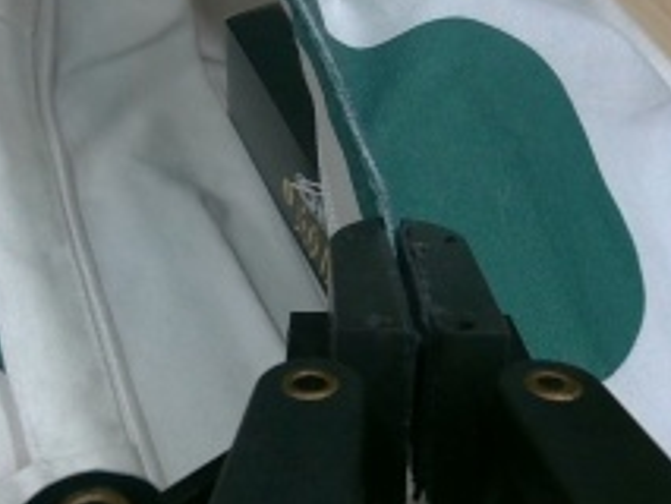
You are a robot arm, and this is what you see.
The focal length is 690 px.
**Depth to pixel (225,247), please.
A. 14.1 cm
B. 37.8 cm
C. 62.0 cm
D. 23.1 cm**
D.

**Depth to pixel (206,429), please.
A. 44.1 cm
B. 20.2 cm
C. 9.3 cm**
B.

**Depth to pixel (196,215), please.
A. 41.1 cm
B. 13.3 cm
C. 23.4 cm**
C.

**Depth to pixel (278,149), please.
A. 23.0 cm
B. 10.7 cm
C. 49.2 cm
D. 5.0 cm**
A.

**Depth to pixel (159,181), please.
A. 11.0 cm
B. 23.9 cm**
B.

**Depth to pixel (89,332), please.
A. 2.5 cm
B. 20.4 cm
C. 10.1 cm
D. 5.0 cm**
B.

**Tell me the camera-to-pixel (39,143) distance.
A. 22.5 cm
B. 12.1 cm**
A.

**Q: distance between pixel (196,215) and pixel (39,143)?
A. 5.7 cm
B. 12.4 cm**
A.

